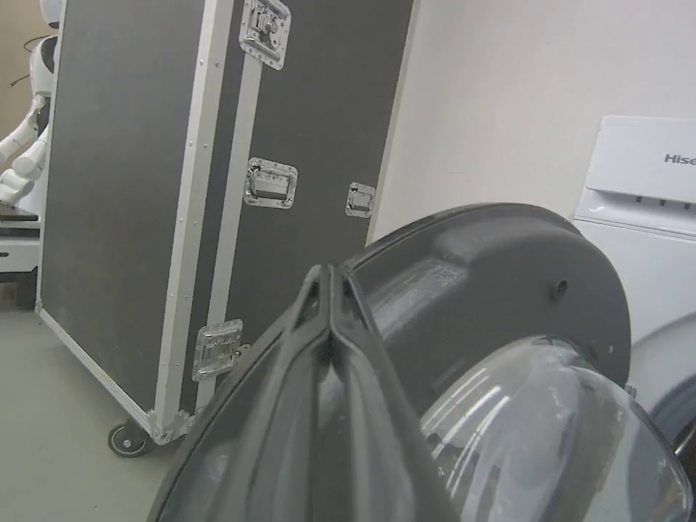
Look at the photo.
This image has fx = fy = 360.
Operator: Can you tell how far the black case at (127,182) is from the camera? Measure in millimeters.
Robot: 781mm
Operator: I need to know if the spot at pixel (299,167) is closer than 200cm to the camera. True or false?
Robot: true
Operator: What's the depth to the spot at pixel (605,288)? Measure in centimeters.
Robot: 29.2cm
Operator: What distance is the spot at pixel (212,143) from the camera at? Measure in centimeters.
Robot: 66.1cm
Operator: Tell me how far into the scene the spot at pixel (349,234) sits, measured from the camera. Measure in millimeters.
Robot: 1129mm
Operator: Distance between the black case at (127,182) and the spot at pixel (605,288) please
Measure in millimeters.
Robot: 888mm
